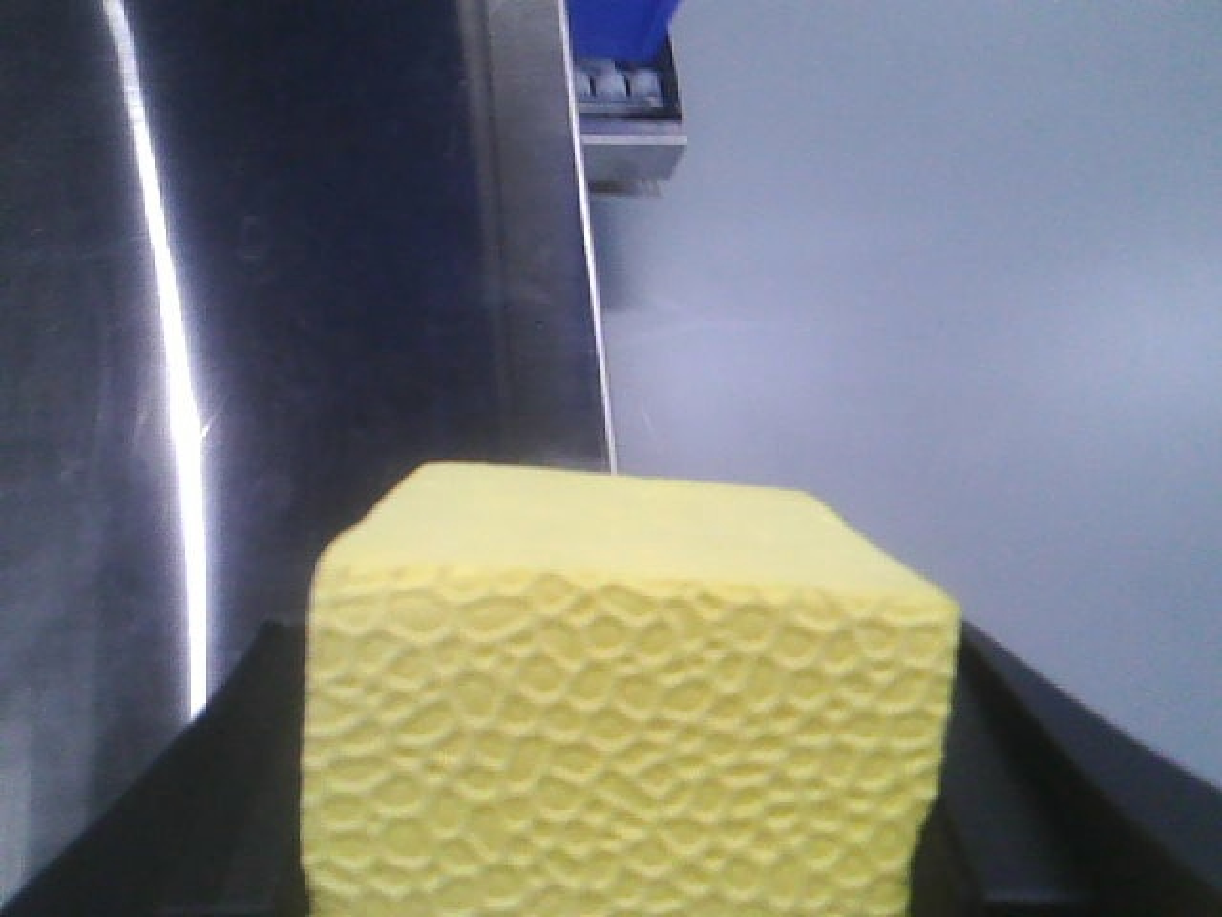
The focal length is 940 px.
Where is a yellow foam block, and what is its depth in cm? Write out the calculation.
Location: (600, 696)
Edge pixels: (308, 690), (948, 690)
Size in the image = 948 - 308 = 640 px
Physical size ~ 5.6 cm
Distance = focal length * physical size / size in the image = 940 * 5.6 / 640 = 8.2 cm
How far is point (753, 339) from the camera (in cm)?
100.9
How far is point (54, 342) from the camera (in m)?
0.282
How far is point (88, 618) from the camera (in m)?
0.254
